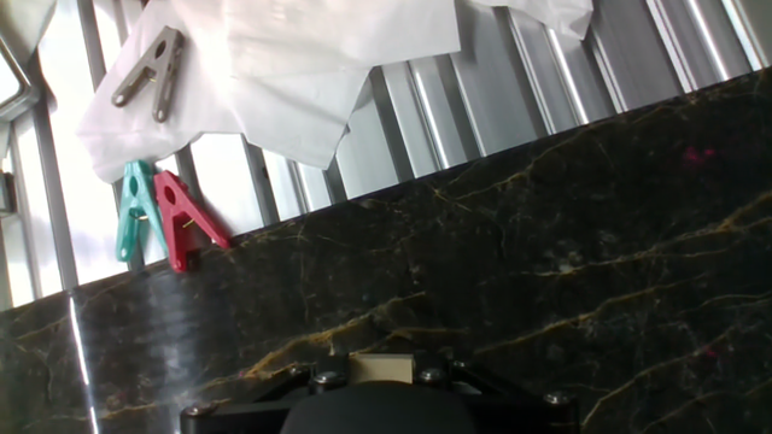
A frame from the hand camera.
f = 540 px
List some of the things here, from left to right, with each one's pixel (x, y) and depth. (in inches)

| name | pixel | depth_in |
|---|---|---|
| teal plastic clip | [138, 203] | 11.9 |
| gray plastic clip | [159, 65] | 12.4 |
| red plastic clip | [177, 207] | 11.7 |
| white plastic bag | [264, 37] | 12.4 |
| white plastic bag | [303, 118] | 12.2 |

